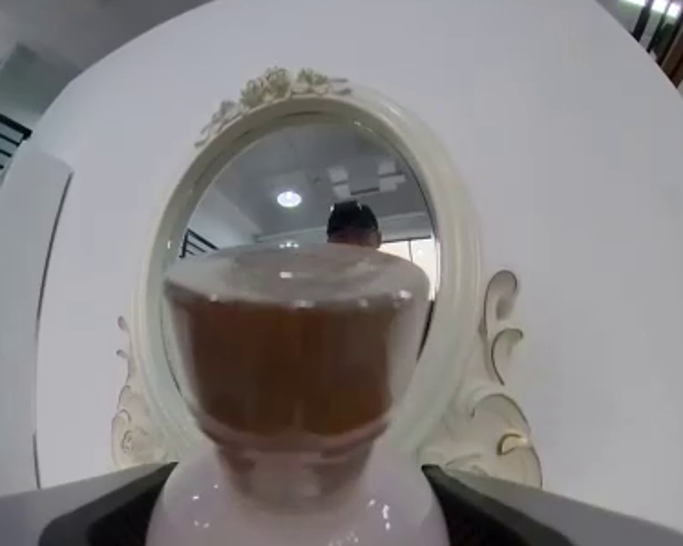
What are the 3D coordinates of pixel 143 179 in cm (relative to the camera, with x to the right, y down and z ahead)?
(-45.2, -24.0, 55.5)

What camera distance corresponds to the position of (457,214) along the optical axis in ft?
1.040

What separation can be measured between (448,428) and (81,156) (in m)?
1.463

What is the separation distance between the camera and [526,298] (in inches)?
11.38

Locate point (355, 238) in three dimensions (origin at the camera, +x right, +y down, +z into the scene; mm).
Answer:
(19, -47, 381)

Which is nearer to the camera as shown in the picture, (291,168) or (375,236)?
(375,236)

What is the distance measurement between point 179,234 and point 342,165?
1.014 feet

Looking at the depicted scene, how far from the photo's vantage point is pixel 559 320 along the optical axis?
0.276 m

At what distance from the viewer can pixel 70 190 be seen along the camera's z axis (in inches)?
30.45

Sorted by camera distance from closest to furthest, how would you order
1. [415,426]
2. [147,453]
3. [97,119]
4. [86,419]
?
1. [415,426]
2. [147,453]
3. [86,419]
4. [97,119]

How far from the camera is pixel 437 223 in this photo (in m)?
0.326

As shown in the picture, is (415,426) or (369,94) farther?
(369,94)

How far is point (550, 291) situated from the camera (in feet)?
0.948

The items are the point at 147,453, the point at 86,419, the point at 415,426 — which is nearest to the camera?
the point at 415,426

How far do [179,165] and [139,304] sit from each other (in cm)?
27.4

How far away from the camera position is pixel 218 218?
1.510 ft

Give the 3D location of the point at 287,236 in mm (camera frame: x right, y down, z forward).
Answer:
(-80, -56, 417)

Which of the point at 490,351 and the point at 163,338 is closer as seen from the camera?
the point at 490,351

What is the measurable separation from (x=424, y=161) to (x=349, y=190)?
112 mm

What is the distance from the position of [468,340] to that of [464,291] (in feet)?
0.170

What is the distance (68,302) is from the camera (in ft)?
1.771

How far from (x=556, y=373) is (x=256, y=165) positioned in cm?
53.0

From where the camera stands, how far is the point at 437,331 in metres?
0.285
